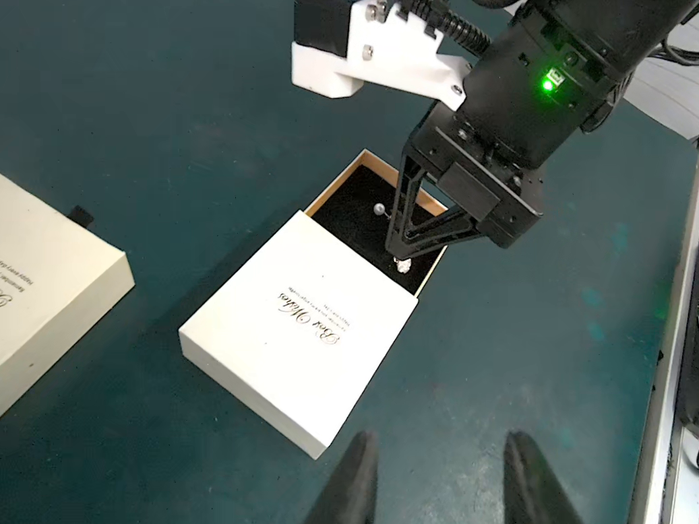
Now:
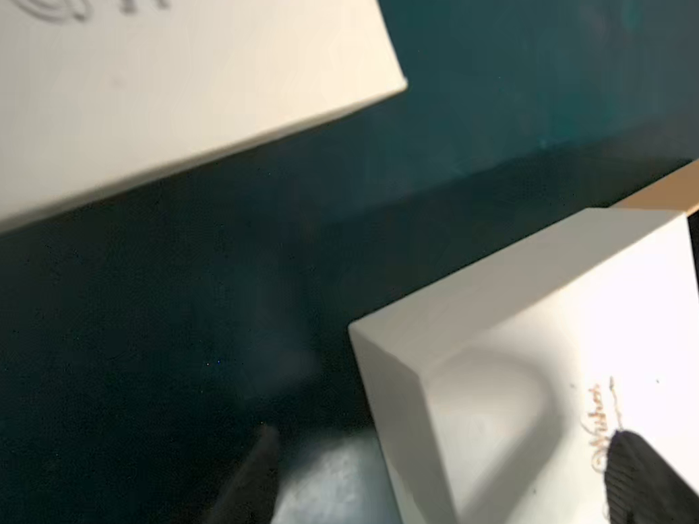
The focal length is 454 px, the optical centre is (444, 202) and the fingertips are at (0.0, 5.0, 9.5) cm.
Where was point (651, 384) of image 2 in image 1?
[320, 279]
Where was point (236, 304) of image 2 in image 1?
[124, 371]
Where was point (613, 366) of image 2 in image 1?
[288, 282]
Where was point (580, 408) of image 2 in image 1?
[277, 305]
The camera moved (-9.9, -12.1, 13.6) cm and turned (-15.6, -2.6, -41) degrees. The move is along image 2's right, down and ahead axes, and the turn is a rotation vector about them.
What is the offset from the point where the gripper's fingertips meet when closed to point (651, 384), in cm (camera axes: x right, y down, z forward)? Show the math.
Match in image 1: (320, 279)
Lens distortion: small
Corrected for the turn = (320, 279) rotated by (15.6, 2.6, 41) degrees = (361, 71)
Parallax in y = 71 - 384 = -313 px
Pixels from centre = 71 - 202 = -131 px
Depth = (focal length * move down - pixels from centre * move ahead) / parallax = (454 * (-12.1) - (-131) * 13.6) / (-313) = (-5493.4 - (-1781.6)) / (-313) = -3711.8 / (-313) = 11.9 cm
Right of the camera: about 5.4 cm
Down from the camera: about 4.5 cm
From the fingertips = (right, down, depth) - fingertips = (5.4, 4.5, 11.9) - (0.0, 5.0, 9.5) = (5.4, -0.5, 2.4) cm
Is that point where the fingertips would close? no
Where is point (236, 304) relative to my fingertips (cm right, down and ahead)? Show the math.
Match in image 1: (124, 371)
Lens distortion: small
Corrected for the turn = (124, 371) rotated by (15.6, 2.6, 41) degrees = (162, 15)
Parallax in y = 15 - 304 = -289 px
Pixels from centre = 15 - 202 = -187 px
Depth = (focal length * move down - pixels from centre * move ahead) / parallax = (454 * (-12.1) - (-187) * 13.6) / (-289) = (-5493.4 - (-2543.2)) / (-289) = -2950.2 / (-289) = 10.2 cm
Right of the camera = (x - centre x) * depth / focal length = (236 - 444) * 10.2 / 454 = -4.7 cm
Down from the camera = (y - centre y) * depth / focal length = (304 - 202) * 10.2 / 454 = 2.3 cm
From the fingertips = (right, down, depth) - fingertips = (-4.7, 2.3, 10.2) - (0.0, 5.0, 9.5) = (-4.7, -2.7, 0.7) cm
Is that point where the fingertips would close? no
